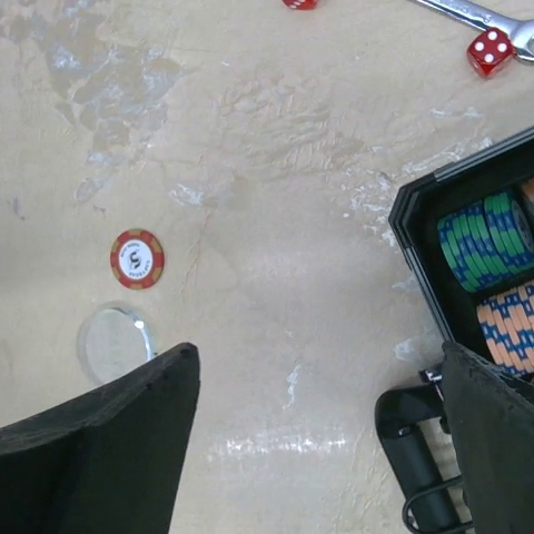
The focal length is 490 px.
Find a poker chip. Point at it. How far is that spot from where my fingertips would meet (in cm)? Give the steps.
Where the fingertips would meet: pixel (319, 359), depth ≈ 14.8 cm
Poker chip: pixel (138, 258), depth ≈ 31.6 cm
Forward = object depth - fingertip depth = 31.6 - 14.8 = 16.8 cm
Right of the fingertips ≈ -12.1 cm
Down from the fingertips ≈ -3.6 cm
Distance = √(forward² + right² + down²) = √(16.8² + (-12.1)² + (-3.6)²) = 21.0 cm
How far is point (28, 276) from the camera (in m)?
0.344
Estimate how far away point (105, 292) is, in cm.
32.7
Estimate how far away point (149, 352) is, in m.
0.318
